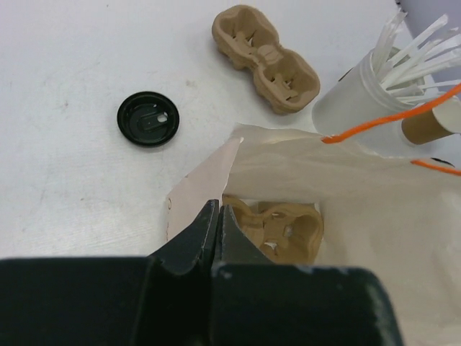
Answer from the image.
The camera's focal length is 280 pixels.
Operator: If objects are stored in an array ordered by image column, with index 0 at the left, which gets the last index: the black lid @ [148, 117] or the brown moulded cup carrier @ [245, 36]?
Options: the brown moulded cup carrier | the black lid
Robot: the brown moulded cup carrier
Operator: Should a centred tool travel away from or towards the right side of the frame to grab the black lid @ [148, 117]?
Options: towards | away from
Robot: away from
